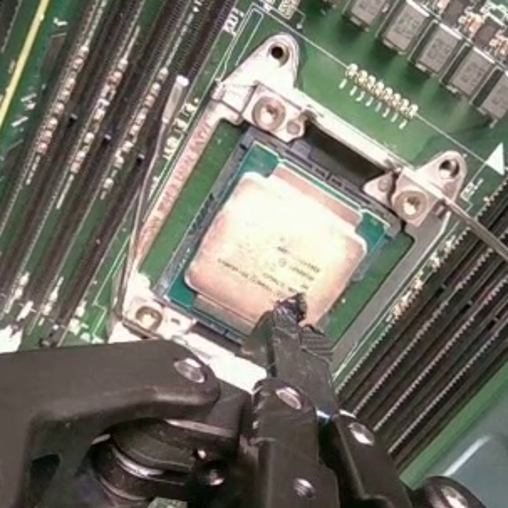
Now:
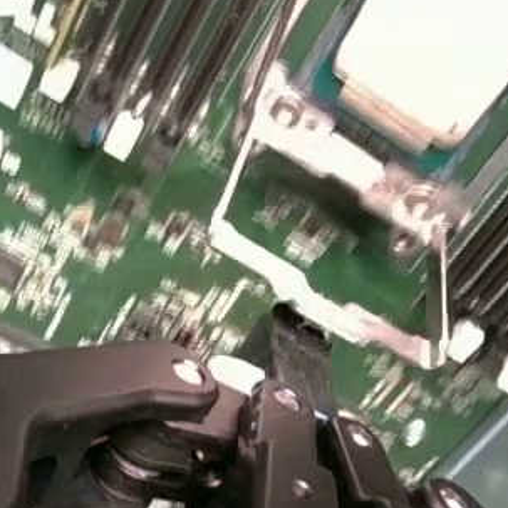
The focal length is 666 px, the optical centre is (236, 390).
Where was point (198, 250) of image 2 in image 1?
hidden
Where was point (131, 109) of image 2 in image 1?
[16, 316]
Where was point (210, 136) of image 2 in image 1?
[89, 330]
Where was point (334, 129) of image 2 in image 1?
[194, 326]
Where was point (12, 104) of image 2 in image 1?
out of view
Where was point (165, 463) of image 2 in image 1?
moved
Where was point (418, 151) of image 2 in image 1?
hidden
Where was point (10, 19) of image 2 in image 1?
out of view
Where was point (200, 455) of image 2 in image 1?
moved
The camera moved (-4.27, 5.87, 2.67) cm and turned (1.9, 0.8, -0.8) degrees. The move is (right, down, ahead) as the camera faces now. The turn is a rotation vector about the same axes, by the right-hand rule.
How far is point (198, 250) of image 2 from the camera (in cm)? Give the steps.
In image 1: hidden, so can't triangulate
Depth ≈ 20.4 cm
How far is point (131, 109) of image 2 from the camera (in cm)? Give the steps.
In image 1: (16, 316)
Lens distortion: small
With the camera's turn undone = (16, 316) rotated by (-1.9, -0.8, 0.8) degrees = (7, 335)
Disparity in y = 335 − 109 = 226 px
Pixels from centre = 335 − 390 = -55 px
Depth = (focal length × move down − pixels from centre × move ahead) / disparity = (666 × 5.87 − (-55) × 2.67) / 226 = (3909.42 − (-146.85)) / 226 = 4056.27 / 226 = 17.9 cm
